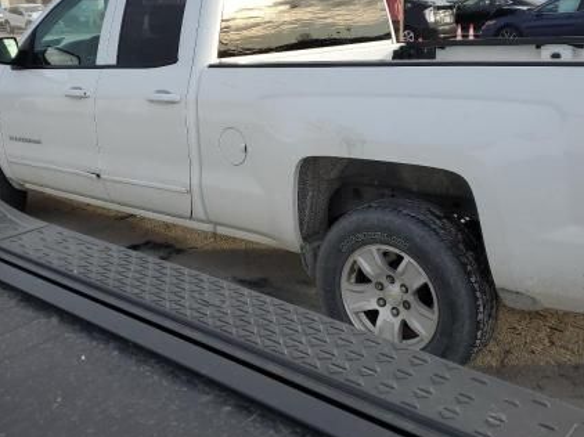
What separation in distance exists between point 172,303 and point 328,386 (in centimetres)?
63

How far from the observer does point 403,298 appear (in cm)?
328

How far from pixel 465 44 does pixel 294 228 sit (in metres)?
2.07

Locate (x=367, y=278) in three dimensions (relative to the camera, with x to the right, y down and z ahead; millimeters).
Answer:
(366, 291, 3452)

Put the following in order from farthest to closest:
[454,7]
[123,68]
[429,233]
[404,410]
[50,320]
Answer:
[454,7]
[123,68]
[429,233]
[50,320]
[404,410]

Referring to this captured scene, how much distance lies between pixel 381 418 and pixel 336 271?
1.91 meters

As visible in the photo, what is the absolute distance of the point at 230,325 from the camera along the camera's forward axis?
1.96 metres

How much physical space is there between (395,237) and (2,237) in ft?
5.31

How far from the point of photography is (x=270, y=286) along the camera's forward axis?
4.41 meters

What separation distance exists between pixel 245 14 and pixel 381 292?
1.86 m

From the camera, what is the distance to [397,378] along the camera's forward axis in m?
1.67

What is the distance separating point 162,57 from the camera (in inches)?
161

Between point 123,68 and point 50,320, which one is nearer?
point 50,320

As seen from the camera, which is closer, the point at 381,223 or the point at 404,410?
the point at 404,410

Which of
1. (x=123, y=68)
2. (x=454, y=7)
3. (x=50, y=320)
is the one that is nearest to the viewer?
(x=50, y=320)

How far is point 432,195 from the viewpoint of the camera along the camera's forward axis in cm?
333

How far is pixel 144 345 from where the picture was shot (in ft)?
6.14

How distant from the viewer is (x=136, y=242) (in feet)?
17.4

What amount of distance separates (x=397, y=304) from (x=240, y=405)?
1.77m

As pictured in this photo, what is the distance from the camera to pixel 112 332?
1.95 meters

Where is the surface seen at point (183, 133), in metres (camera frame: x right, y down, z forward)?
(-0.60, -0.47, 3.91)

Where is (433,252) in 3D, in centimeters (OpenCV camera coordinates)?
(61, 14, 305)

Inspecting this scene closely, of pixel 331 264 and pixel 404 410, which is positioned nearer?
pixel 404 410
